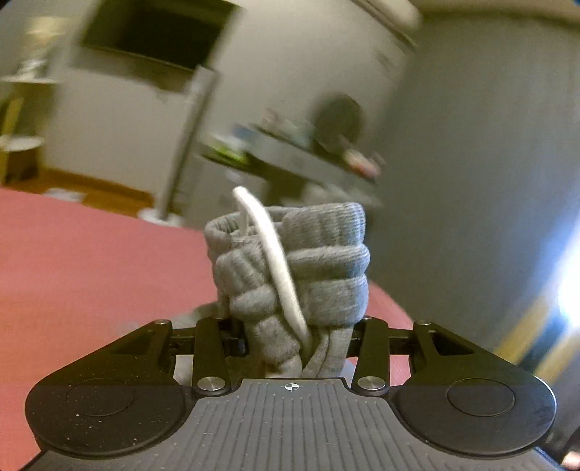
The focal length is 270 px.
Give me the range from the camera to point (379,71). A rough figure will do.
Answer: 74 in.
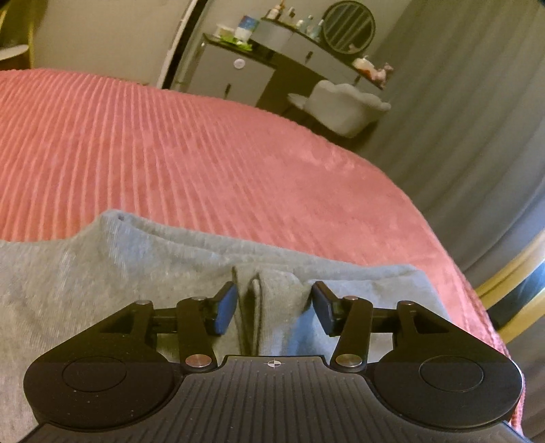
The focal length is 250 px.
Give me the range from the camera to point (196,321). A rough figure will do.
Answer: 3 in.
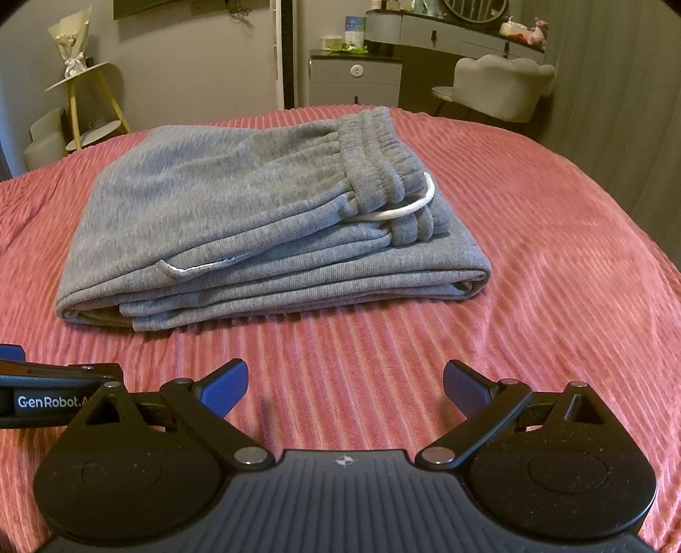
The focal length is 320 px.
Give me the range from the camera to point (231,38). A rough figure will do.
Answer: 51 in.
